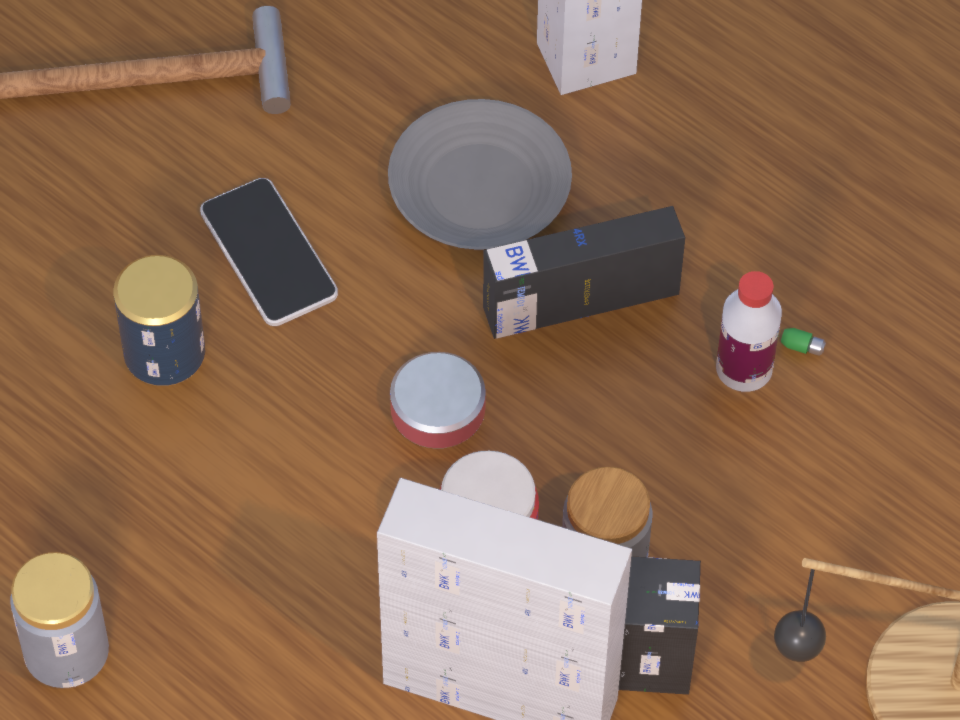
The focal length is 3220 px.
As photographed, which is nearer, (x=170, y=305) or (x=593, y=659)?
(x=593, y=659)

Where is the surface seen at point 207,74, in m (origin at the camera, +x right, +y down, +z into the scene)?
(-0.260, -0.272, 3.071)

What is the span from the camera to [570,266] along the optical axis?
2866mm

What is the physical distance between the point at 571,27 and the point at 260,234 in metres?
0.35

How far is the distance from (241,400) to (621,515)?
15.25 inches

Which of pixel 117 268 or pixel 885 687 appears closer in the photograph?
pixel 885 687

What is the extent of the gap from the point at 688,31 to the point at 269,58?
0.41 meters

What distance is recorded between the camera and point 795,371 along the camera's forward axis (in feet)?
9.57

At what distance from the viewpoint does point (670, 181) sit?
302.8cm

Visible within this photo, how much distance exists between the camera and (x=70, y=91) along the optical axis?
120.77 inches

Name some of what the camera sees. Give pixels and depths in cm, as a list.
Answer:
- jar [59,620]: 264.4 cm
- box [499,609]: 255.9 cm

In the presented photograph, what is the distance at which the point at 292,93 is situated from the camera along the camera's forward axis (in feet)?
10.10

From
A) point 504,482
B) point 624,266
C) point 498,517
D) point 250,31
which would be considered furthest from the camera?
point 250,31

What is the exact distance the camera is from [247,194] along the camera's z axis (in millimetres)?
3007

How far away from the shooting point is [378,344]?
9.611 feet

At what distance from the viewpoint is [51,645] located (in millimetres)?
2670

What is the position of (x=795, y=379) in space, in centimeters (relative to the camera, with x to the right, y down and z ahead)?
(28.5, 1.8, 291.3)

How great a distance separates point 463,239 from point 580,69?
21.5 cm
